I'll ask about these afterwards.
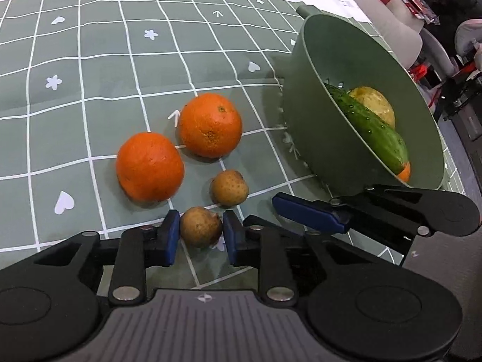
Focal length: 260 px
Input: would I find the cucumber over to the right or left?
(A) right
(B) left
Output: A
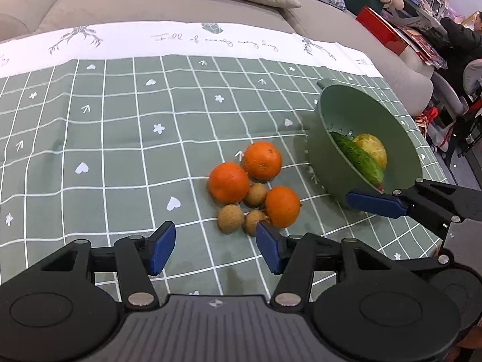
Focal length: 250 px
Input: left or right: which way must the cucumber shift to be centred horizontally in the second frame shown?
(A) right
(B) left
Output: B
